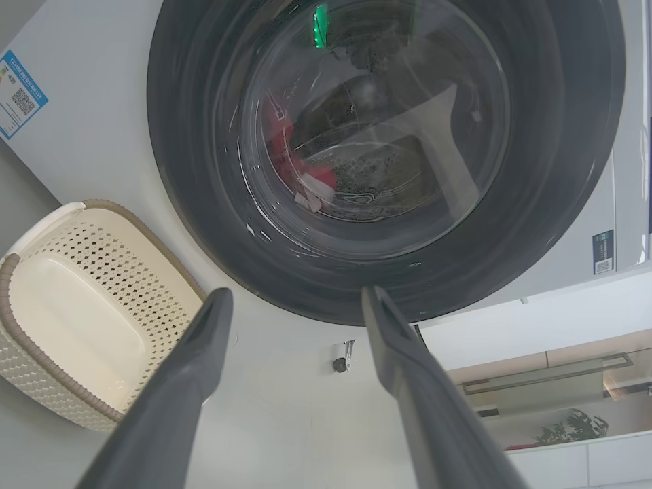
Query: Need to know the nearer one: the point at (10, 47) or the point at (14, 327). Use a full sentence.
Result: When the point at (10, 47) and the point at (14, 327) are compared by distance to the camera, the closer is the point at (14, 327).
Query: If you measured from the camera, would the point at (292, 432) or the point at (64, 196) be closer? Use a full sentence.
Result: When the point at (292, 432) and the point at (64, 196) are compared by distance to the camera, the closer is the point at (64, 196).
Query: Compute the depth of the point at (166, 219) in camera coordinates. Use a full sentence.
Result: Relative to the camera, the point at (166, 219) sits at a depth of 41.5 cm.
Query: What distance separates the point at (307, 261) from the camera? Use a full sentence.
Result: From where the picture was taken, the point at (307, 261) is about 41.5 cm away.
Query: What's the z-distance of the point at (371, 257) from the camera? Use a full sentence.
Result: The point at (371, 257) lies at roughly 42.9 cm from the camera.
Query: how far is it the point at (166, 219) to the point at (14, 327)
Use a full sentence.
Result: As the crow flies, the point at (166, 219) to the point at (14, 327) is 21.1 cm.
